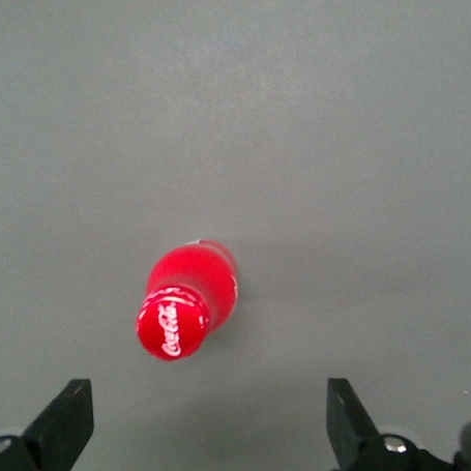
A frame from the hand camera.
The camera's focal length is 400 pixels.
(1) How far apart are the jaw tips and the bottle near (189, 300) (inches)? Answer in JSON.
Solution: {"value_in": 1.3}
